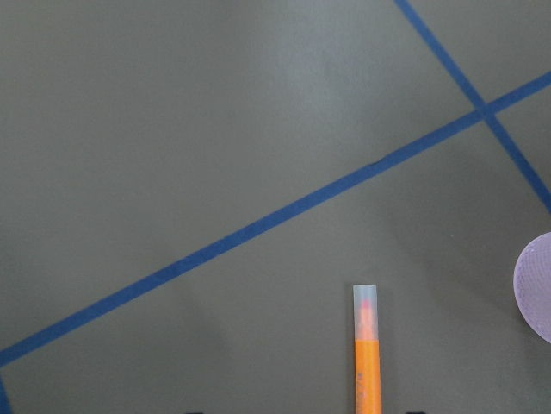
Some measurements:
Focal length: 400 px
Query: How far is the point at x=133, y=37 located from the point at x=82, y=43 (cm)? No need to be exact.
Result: 4 cm
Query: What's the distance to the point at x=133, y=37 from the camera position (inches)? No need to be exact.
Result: Somewhere near 13 in.
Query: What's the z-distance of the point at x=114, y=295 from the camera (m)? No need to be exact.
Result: It's 0.28 m away.
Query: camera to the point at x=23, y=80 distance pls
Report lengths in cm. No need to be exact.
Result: Approximately 32 cm.
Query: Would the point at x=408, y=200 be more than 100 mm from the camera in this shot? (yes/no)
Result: yes
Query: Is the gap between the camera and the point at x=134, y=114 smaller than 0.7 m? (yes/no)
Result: yes
